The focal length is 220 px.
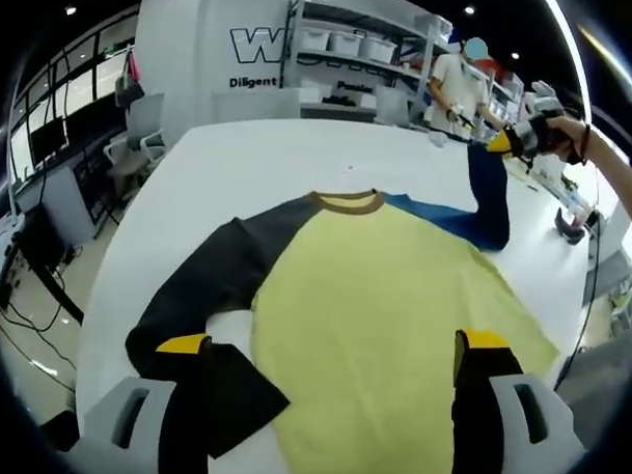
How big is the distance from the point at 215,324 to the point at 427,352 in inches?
8.14

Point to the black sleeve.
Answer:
[208,288]

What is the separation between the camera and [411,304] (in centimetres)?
21.7

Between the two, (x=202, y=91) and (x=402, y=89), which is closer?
(x=202, y=91)

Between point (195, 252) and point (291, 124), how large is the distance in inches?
29.08

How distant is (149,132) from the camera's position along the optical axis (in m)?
1.295

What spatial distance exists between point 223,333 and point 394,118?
2159 mm

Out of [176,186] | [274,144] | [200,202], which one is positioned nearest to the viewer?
[200,202]

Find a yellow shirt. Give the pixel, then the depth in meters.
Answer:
(380, 309), 0.211 meters

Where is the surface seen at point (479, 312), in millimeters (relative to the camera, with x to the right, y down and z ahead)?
(204, 95, 207)

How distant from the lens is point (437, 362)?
6.46 inches

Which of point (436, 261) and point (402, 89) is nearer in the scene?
point (436, 261)

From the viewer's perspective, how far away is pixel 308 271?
0.791ft

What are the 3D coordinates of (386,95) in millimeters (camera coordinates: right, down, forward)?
(645, -1316, 1668)

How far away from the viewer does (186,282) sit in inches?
8.02

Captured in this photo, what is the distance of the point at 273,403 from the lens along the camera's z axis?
0.131 metres

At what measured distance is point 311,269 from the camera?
0.803 ft

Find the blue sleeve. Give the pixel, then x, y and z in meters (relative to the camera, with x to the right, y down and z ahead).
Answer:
(489,191), at (0.311, -0.083, 0.300)

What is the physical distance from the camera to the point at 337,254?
26.5 centimetres

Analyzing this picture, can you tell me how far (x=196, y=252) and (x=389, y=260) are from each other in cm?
23.9

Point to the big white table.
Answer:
(245, 155)
